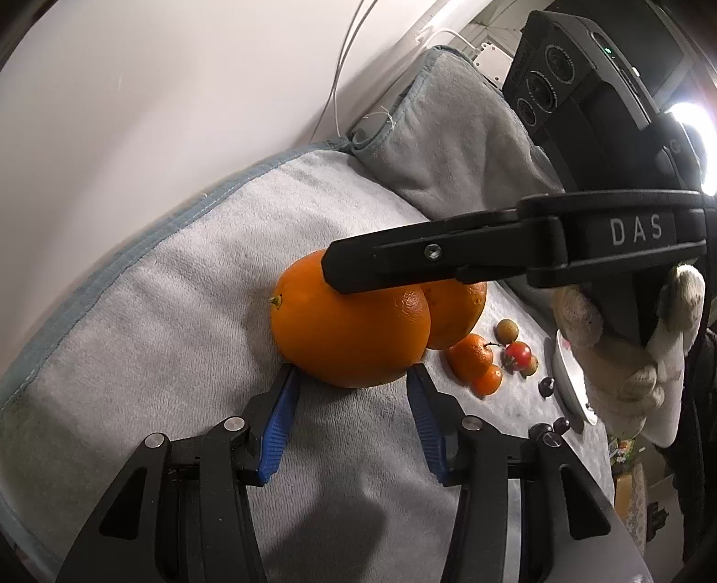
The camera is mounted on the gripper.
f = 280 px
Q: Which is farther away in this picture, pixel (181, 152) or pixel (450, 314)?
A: pixel (450, 314)
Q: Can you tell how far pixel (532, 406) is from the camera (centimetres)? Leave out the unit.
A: 24.8
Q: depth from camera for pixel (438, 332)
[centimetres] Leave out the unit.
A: 16.6
